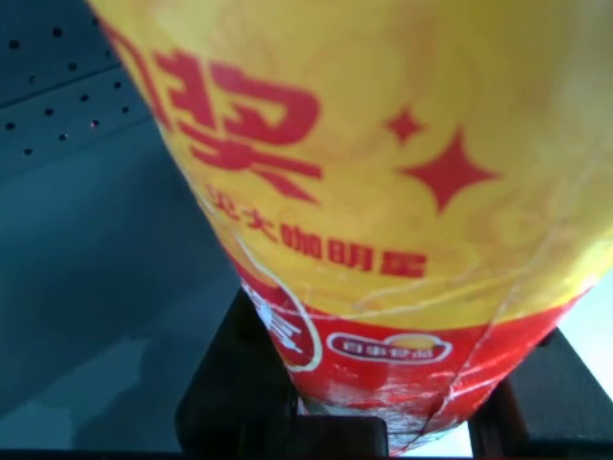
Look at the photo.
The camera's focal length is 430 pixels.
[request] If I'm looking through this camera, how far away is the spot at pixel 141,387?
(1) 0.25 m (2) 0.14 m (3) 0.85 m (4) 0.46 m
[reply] (1)
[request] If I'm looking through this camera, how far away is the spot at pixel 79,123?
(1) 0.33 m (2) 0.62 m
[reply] (1)
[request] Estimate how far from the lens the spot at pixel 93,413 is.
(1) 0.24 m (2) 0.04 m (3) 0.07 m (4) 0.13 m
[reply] (1)
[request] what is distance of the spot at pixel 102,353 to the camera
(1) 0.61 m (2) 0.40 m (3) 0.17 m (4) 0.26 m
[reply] (4)
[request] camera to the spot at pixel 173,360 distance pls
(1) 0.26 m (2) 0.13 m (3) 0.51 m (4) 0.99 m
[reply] (1)
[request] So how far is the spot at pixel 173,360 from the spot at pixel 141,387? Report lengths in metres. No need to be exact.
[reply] 0.02 m
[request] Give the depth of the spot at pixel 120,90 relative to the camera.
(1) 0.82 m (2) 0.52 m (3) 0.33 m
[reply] (3)
